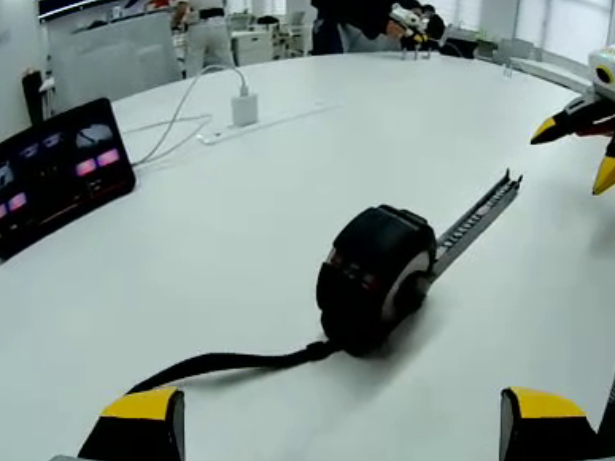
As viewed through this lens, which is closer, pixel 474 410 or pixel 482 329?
pixel 474 410

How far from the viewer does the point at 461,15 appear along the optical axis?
4333mm

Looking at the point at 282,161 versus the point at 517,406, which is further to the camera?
the point at 282,161

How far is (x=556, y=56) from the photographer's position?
3.45 m

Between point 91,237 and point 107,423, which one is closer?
point 107,423

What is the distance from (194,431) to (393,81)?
93.4 cm

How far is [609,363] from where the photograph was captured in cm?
17.0

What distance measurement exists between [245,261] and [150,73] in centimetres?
97.0

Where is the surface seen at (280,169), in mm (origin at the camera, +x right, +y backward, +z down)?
(-36, -426, -78)

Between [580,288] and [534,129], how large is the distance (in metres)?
0.52

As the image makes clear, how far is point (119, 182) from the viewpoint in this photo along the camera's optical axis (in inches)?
15.24

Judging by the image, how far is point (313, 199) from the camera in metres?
0.36

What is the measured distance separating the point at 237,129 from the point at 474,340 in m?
0.48

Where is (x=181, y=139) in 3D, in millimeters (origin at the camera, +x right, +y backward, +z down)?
(-217, -531, -154)

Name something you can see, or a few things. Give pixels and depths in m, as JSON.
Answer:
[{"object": "case", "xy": [377, 274], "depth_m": 0.174}]

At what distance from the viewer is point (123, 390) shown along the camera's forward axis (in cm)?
18.7

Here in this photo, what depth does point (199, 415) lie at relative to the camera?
177mm

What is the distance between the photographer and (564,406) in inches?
2.84
